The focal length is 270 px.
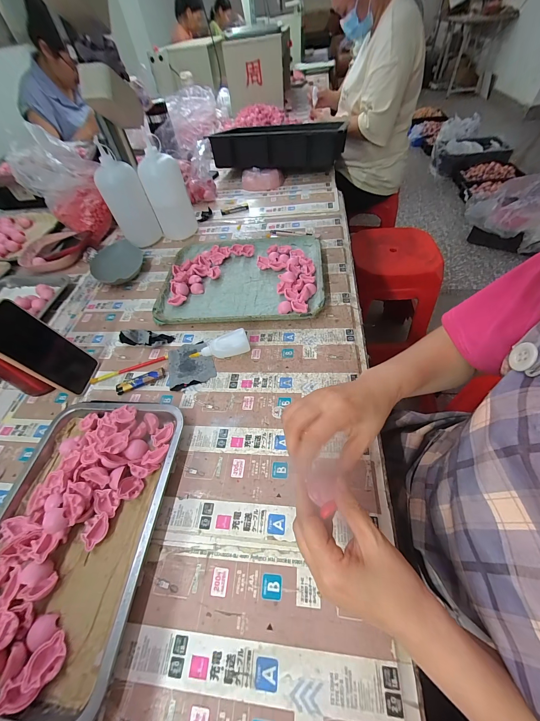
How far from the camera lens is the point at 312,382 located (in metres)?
0.42

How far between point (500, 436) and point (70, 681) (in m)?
0.44

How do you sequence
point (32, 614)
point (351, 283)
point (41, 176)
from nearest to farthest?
point (32, 614) → point (351, 283) → point (41, 176)

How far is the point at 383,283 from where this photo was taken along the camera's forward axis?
90.0cm

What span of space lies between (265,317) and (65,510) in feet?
1.28

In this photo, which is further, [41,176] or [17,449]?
[41,176]

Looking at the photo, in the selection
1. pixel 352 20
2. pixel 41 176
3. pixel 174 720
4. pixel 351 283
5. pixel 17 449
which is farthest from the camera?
pixel 352 20

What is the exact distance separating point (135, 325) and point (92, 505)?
332 mm

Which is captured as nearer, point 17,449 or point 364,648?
point 364,648

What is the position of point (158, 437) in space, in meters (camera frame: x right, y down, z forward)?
(-0.157, 0.108, 0.378)

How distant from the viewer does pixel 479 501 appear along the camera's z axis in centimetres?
22.4

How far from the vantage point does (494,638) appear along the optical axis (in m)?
0.20

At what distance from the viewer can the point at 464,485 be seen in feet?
0.78

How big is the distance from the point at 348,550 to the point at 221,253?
601mm

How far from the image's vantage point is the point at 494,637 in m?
0.20

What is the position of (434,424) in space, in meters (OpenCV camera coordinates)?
(0.268, 0.105, 0.440)

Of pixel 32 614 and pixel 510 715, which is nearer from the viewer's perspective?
pixel 510 715

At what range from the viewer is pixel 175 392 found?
1.440 feet

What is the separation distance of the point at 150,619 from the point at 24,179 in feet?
3.13

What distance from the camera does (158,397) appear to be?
0.44 m

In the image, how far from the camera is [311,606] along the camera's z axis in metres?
0.26

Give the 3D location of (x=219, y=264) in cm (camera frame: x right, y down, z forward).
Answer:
(-11.7, -22.2, 62.2)

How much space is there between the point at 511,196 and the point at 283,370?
76.44 inches
